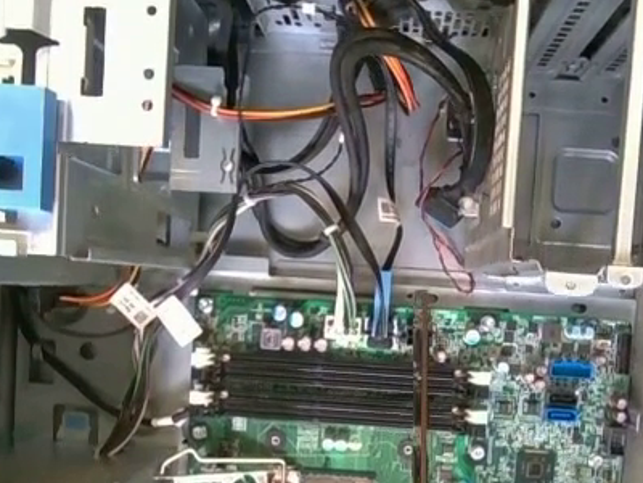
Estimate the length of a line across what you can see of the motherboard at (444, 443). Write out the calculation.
True size: about 24.2 cm
Edge pixels: (190, 441), (624, 445)
Size in pixels = sqrt((624 - 190)^2 + (445 - 441)^2) = 434 px
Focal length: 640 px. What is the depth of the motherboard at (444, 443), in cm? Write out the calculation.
Distance = focal length * true size / size in pixels = 640 * 24.2 / 434 = 35.7 cm
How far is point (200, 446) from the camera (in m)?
0.358
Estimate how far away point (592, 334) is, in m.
0.344
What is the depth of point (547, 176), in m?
0.362
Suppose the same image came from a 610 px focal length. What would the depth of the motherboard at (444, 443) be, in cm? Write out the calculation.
Distance = focal length * true size / size in pixels = 610 * 24.2 / 434 = 34.0 cm
